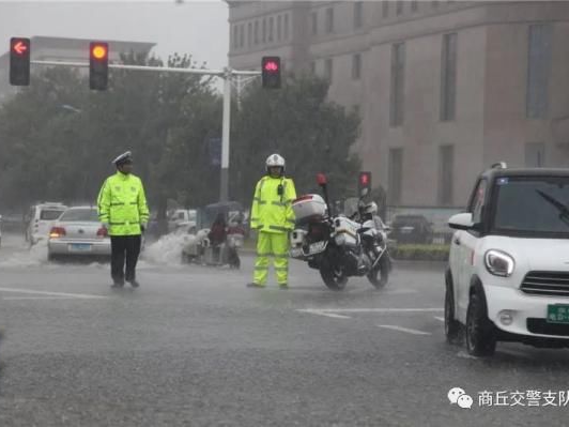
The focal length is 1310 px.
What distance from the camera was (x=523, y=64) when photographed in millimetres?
79433

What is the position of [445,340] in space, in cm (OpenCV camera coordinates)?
(135, 106, 1096)

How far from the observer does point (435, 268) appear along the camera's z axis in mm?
29654

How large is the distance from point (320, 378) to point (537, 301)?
5.94ft

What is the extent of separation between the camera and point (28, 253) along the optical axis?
3573 cm

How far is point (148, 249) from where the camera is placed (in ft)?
100

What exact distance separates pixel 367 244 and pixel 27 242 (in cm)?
3713

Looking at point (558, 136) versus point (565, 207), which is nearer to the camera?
point (565, 207)

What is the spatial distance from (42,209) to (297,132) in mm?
21763

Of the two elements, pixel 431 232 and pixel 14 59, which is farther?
pixel 431 232

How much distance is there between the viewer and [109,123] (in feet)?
229

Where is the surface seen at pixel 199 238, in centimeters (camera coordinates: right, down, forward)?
(-182, 53, 2805)

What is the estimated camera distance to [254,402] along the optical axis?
23.3ft

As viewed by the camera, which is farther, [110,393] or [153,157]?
[153,157]

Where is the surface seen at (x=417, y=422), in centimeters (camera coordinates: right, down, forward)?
(67, 105, 659)

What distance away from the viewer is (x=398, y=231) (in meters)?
58.9

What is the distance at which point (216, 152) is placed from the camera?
4383cm

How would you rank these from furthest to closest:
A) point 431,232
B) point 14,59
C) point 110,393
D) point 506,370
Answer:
point 431,232 → point 14,59 → point 506,370 → point 110,393

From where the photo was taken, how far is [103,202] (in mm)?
17262

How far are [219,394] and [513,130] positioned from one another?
7419cm

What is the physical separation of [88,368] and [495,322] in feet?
9.31

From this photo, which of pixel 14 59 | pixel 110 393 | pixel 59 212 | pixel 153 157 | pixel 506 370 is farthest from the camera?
pixel 153 157

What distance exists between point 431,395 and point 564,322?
1797 mm
